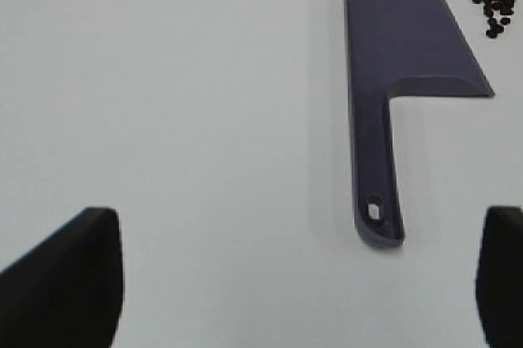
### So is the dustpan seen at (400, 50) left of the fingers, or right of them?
The answer is right.

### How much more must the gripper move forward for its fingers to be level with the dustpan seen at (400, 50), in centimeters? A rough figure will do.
37 cm forward.

